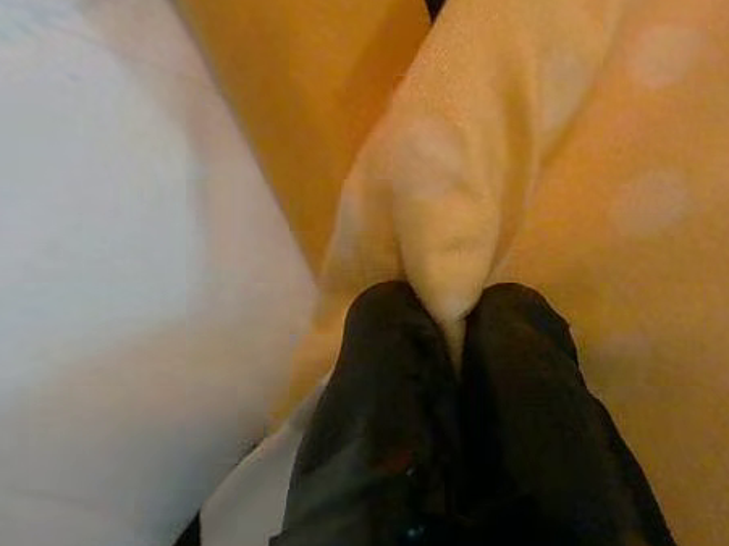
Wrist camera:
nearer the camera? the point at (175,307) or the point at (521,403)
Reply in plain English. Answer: The point at (521,403), it seems.
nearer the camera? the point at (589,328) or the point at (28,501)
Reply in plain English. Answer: The point at (589,328), it seems.
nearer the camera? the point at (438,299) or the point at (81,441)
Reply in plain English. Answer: The point at (438,299), it seems.
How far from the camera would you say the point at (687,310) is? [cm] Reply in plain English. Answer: Its depth is about 8.5 centimetres.
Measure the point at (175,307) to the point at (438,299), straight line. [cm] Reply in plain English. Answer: Straight line: 5.3 centimetres.
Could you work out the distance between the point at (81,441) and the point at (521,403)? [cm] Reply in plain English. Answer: The distance is about 7.8 centimetres.
